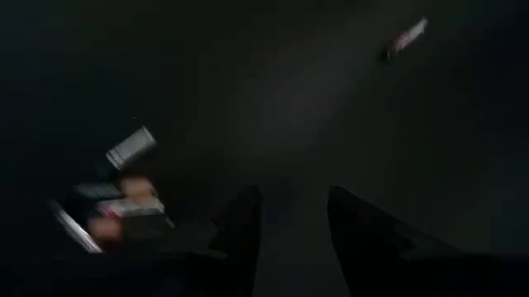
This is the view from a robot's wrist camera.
Input: Under 9.3 centimeters from my fingertips to the thin silvery battery at (140,141)? Return a boolean.
Output: false
